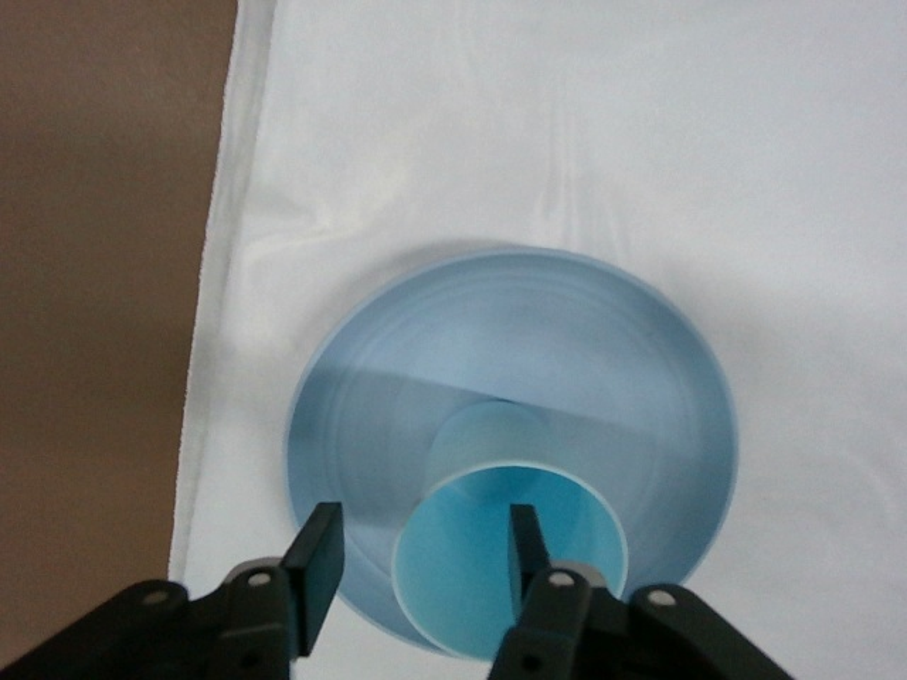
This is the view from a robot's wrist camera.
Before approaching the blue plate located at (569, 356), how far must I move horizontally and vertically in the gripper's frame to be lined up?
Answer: 2.4 inches to the right, 2.0 inches up
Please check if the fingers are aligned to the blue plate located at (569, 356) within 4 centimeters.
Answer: no
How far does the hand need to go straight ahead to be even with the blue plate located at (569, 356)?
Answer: 3.4 inches
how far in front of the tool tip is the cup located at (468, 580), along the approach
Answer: 1.8 inches
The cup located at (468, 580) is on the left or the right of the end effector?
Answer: right
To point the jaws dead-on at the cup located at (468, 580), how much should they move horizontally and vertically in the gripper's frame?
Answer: 0.6 inches to the right, 1.3 inches down
